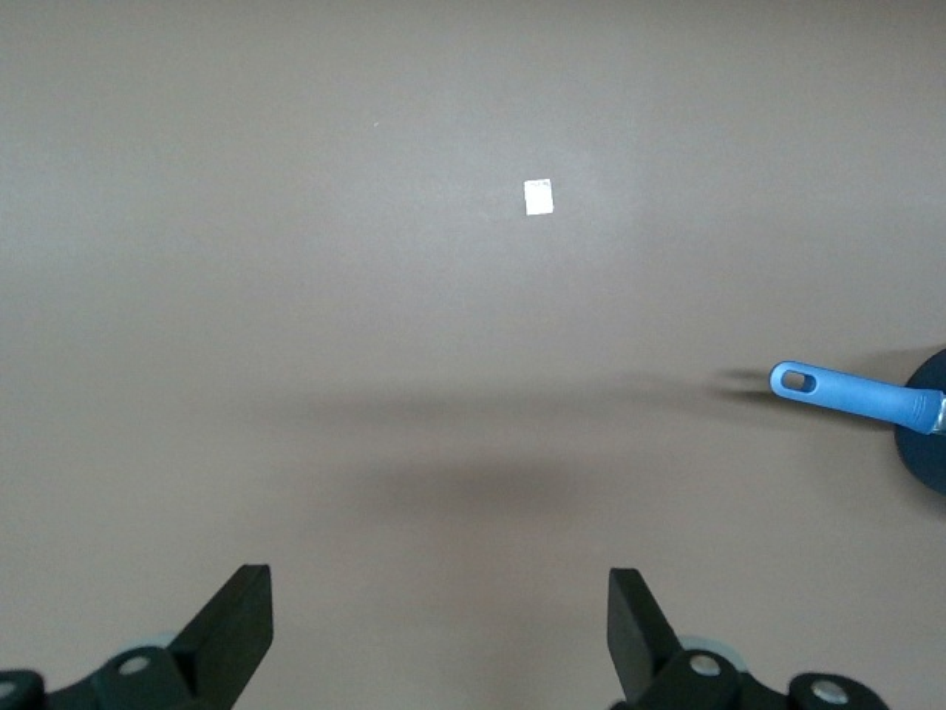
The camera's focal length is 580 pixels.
- required lateral move for the small white tag: right
- forward gap from the gripper tips along the gripper's pointing direction to the small white tag: 15 inches
- Up or down in image to aim the gripper at the small white tag: up
